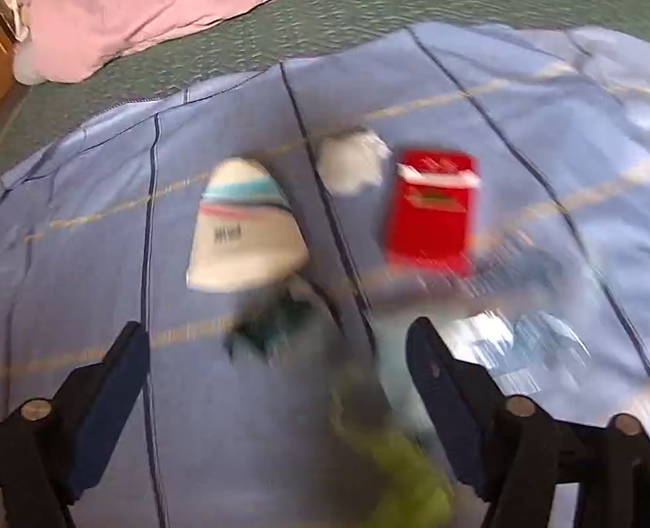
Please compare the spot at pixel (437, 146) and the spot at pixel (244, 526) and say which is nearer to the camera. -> spot at pixel (244, 526)
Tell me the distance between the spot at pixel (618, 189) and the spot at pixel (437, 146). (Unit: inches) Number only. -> 6.4
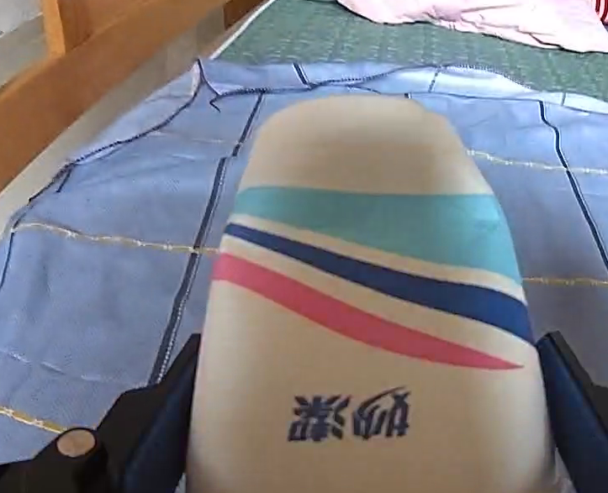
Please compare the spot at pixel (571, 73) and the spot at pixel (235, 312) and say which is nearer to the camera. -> spot at pixel (235, 312)
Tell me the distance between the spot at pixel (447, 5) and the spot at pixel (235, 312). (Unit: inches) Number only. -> 30.5
